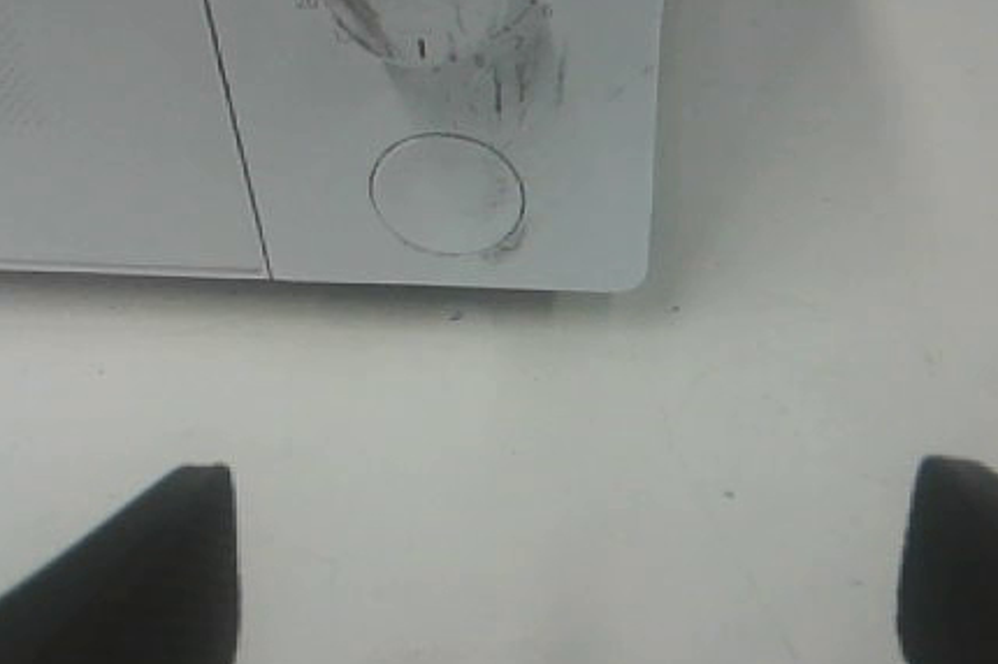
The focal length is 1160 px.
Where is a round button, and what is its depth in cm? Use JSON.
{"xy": [449, 196], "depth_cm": 26.5}
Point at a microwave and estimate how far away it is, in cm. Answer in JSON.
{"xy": [196, 3], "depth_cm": 23.8}
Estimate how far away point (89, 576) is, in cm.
9.1
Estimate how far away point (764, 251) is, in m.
0.320
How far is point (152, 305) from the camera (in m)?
0.305
